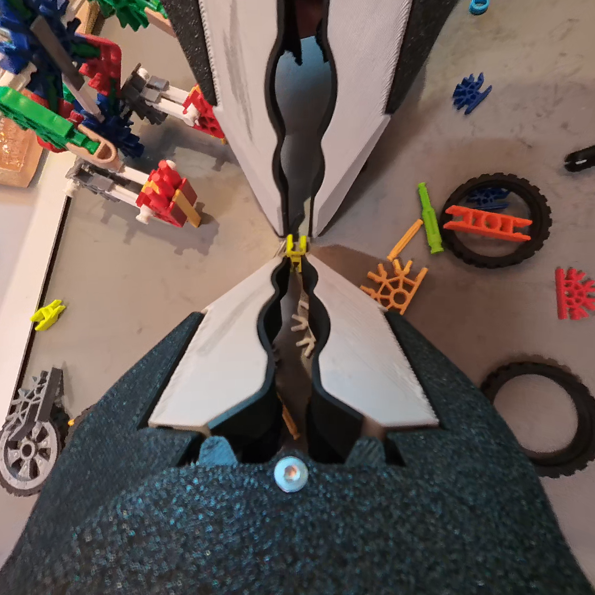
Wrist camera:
Prompt: When you look at this picture and think about how far things are from the camera, which would you say is nearer, pixel (x=402, y=307) or pixel (x=414, y=457)?
Response: pixel (x=414, y=457)

Prompt: How far from the camera would you say pixel (x=33, y=174) is in mm?
Response: 186 millimeters

Prompt: How far from pixel (x=208, y=350) is pixel (x=200, y=255) in mm?
Response: 99 millimeters

Prompt: Which is the more faraway one, pixel (x=5, y=257) or pixel (x=208, y=350)?
Response: pixel (x=5, y=257)

Prompt: Need depth of pixel (x=200, y=255) from the camera. Report lengths in mm.
Response: 167 millimeters

Prompt: In the actual world, pixel (x=5, y=257) is how far from pixel (x=574, y=343) in mm?
Response: 318 millimeters

Prompt: How far is it from pixel (x=33, y=174) over to pixel (x=402, y=307) in mm?
Response: 241 millimeters

Prompt: How far is pixel (x=574, y=343) from me, looking through this camera in mm?
Response: 130 millimeters

